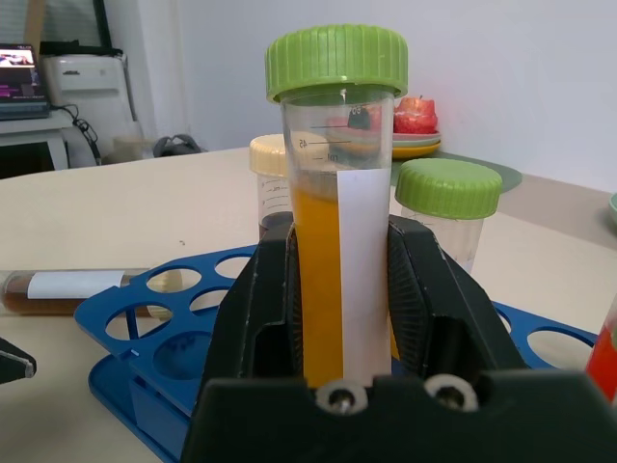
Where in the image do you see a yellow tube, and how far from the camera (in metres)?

(x=335, y=259), 0.085 m

